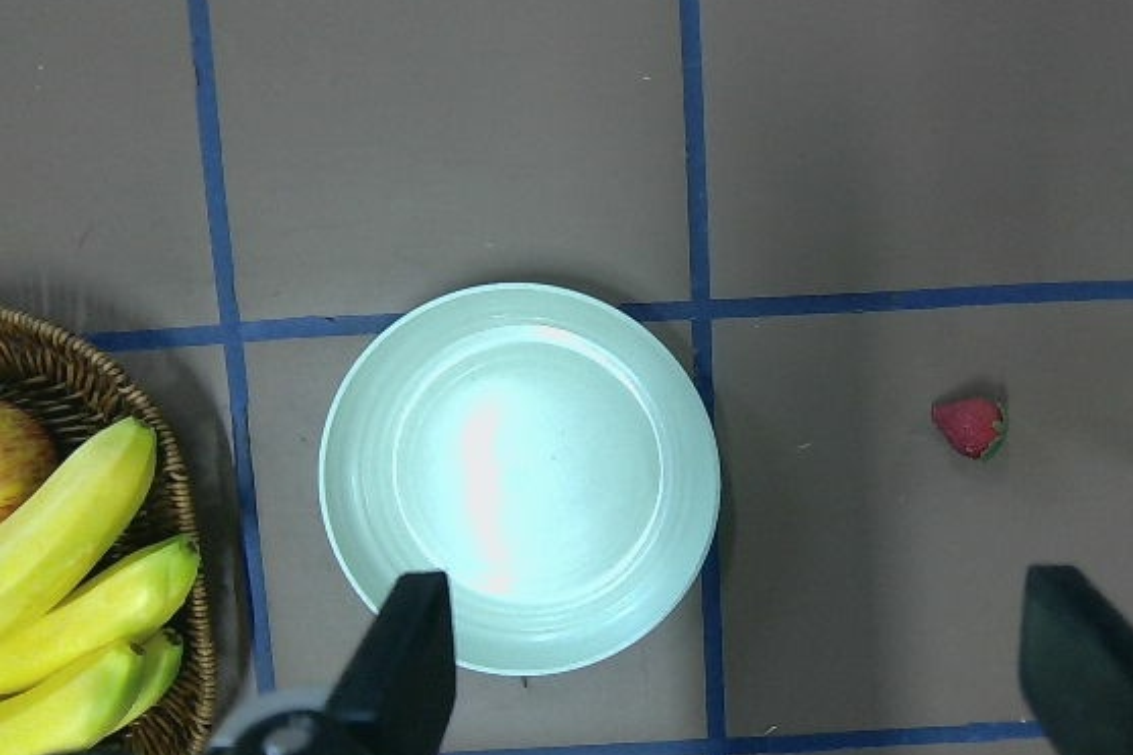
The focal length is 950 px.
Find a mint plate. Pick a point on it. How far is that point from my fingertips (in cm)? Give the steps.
Where the fingertips would meet: at (735, 590), depth ≈ 15.9 cm
Mint plate: at (517, 475), depth ≈ 48.7 cm
Ahead = object depth - fingertip depth = 48.7 - 15.9 = 32.8 cm
Right of the fingertips ≈ -8.8 cm
Down from the fingertips ≈ 2.1 cm
Straight-line distance = √(ahead² + right² + down²) = √(32.8² + (-8.8)² + 2.1²) = 34.0 cm
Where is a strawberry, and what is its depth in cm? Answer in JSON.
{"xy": [971, 424], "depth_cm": 46.9}
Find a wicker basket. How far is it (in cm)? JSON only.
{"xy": [102, 379], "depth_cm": 45.5}
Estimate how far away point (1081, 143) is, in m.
0.478
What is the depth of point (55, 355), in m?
0.457
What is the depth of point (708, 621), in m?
0.505
